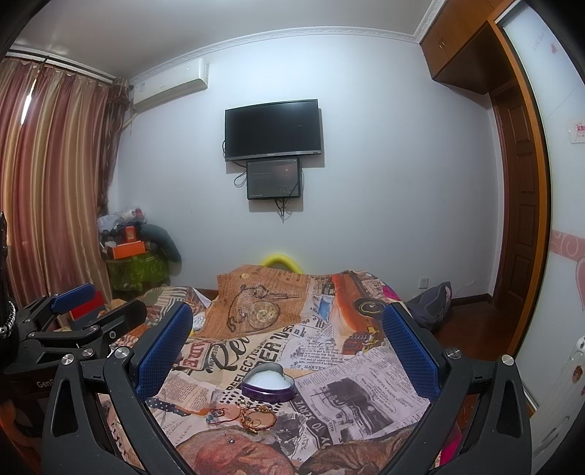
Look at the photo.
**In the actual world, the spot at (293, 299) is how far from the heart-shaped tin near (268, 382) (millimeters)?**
504 millimeters.

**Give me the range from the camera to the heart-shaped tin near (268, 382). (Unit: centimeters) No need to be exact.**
39 centimeters.

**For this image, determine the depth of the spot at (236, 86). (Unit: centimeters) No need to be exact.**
157 centimeters.

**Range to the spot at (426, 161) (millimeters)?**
1461 millimeters.

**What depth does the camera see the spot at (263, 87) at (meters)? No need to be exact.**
1.54 meters.

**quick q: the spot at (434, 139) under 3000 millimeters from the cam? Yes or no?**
Yes.

